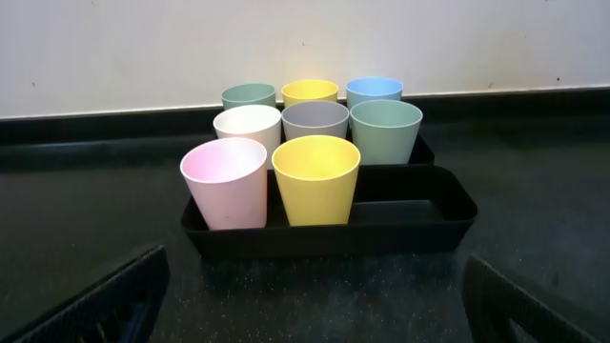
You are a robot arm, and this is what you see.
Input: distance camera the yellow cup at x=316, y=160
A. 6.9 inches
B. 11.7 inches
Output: B
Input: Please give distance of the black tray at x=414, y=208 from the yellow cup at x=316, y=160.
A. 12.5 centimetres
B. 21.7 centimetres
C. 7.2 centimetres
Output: A
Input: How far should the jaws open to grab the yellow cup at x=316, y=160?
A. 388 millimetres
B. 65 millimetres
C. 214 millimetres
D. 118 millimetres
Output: B
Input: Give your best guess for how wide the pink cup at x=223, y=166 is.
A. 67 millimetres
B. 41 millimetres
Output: A
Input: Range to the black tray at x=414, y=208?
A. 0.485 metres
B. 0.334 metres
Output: B
